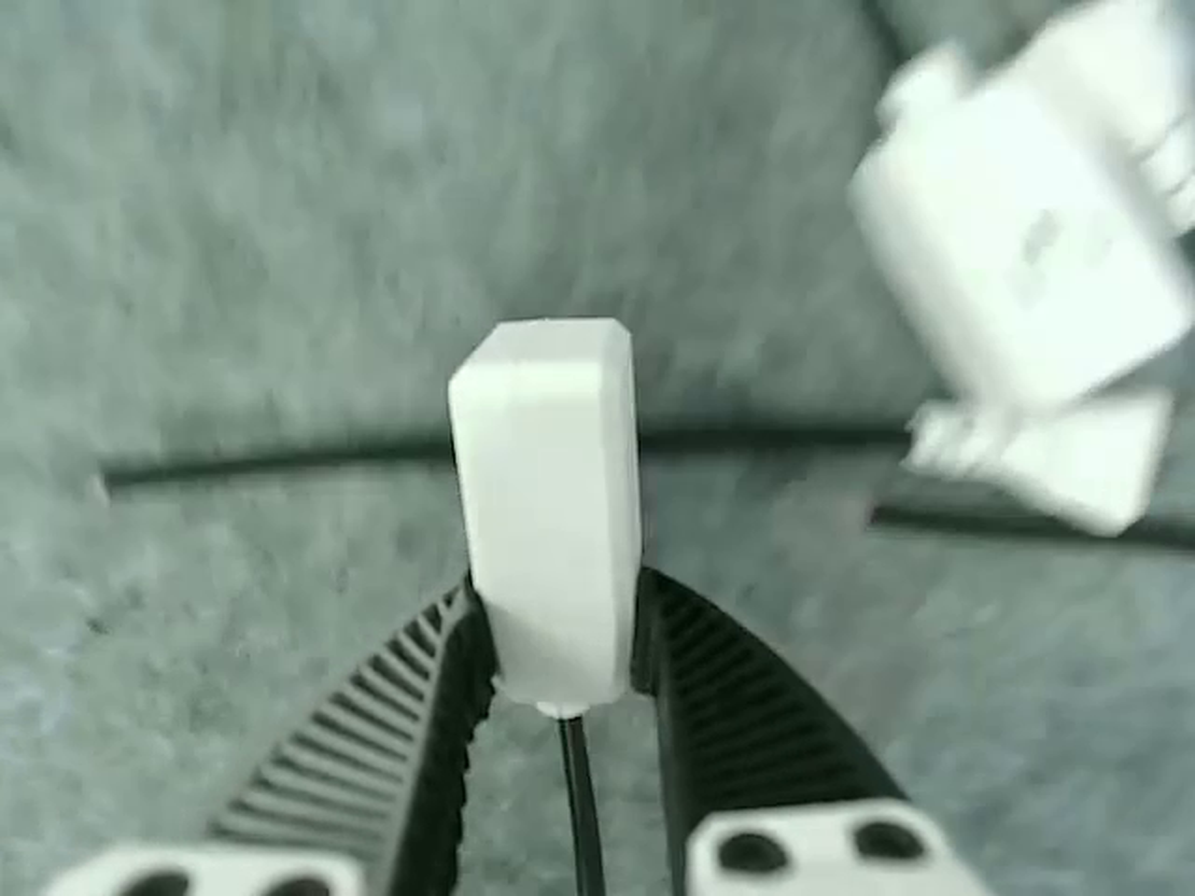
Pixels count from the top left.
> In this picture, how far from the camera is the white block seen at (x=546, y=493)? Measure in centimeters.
It's 10.8 centimeters away.
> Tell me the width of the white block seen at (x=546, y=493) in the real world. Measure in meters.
Maybe 0.024 meters.
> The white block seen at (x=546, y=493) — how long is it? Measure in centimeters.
Approximately 5.8 centimeters.
